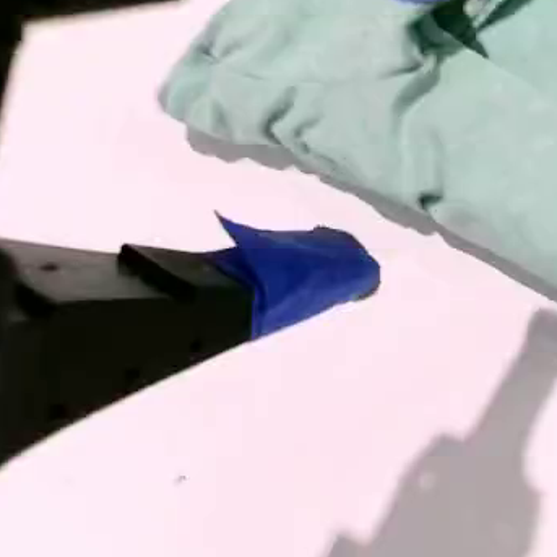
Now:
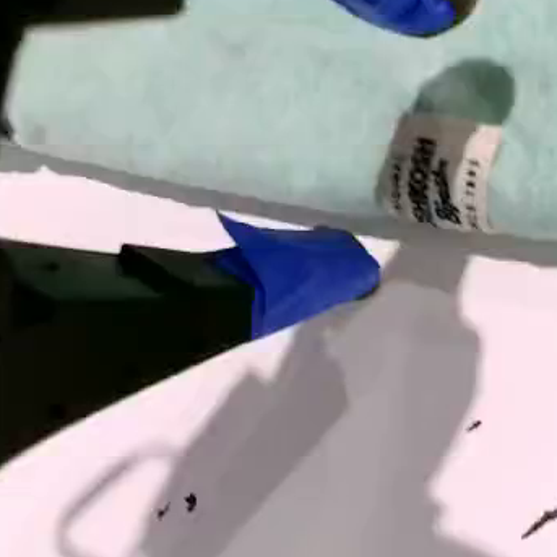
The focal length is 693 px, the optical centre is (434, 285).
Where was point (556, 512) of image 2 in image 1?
out of view
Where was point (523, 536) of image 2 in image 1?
out of view
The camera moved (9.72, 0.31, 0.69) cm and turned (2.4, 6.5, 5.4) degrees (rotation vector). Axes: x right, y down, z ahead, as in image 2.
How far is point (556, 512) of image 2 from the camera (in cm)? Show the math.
In image 1: out of view, so can't triangulate
Depth ≈ 11.1 cm
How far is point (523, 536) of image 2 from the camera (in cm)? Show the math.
In image 1: out of view, so can't triangulate
Depth ≈ 11.2 cm
